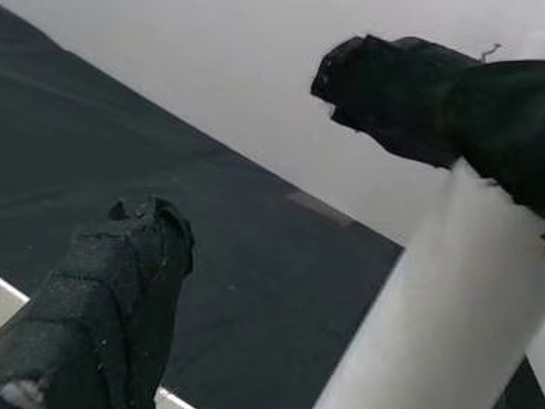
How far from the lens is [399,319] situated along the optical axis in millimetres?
140

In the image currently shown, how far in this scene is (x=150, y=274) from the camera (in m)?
0.09

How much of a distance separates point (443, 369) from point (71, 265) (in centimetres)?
9.0

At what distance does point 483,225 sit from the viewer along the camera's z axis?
0.12 m

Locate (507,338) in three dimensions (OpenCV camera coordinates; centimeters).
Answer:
(5.1, 2.9, 13.0)

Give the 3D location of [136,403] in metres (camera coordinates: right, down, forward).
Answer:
(-0.017, 0.026, 0.084)

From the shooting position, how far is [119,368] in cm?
7.8

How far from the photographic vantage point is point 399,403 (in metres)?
0.14

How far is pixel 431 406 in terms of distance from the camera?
0.14 metres

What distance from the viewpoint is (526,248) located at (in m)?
0.11

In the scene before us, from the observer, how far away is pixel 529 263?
0.12 m

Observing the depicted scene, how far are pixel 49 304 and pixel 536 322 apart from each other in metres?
0.10

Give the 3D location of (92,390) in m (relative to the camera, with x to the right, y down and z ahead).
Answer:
(-0.020, 0.021, 0.072)

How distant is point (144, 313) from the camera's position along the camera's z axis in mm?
85
